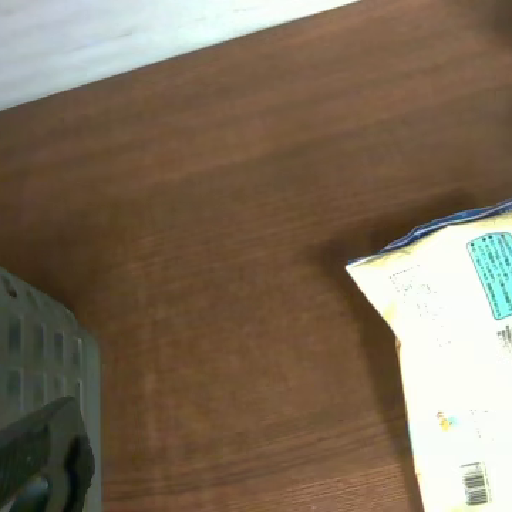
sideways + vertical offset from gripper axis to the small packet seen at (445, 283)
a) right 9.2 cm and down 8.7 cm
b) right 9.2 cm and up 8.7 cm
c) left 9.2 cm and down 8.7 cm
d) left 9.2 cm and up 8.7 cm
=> a
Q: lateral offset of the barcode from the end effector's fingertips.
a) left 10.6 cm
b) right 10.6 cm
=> b
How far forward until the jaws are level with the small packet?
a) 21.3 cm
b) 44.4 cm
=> a
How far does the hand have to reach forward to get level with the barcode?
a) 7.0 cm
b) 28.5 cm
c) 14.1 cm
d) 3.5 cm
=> c
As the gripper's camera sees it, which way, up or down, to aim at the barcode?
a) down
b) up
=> a
